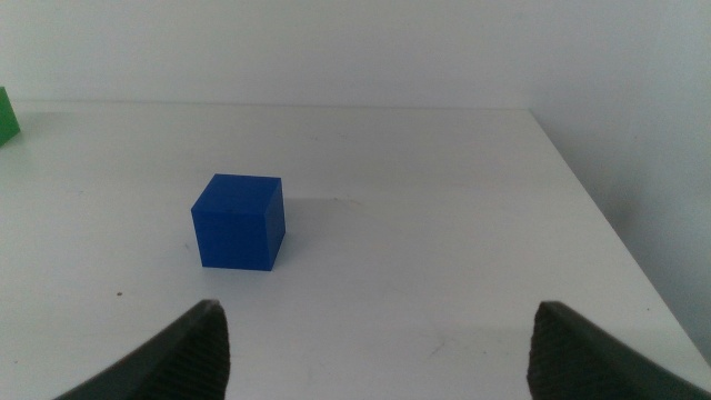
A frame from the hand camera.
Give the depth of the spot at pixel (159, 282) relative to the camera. Roughly 35.2 centimeters.
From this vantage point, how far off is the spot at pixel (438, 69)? Roughly 61.3 centimeters.
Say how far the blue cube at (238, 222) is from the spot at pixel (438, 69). Roughly 37.5 centimeters.
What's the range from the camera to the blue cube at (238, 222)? Roughly 33.8 centimeters.
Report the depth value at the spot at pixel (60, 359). Roughly 29.3 centimeters.
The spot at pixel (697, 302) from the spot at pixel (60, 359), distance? Roughly 55.1 centimeters.
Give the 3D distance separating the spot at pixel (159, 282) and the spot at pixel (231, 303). Roughly 5.8 centimeters.
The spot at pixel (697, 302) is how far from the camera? Roughly 49.7 centimeters.
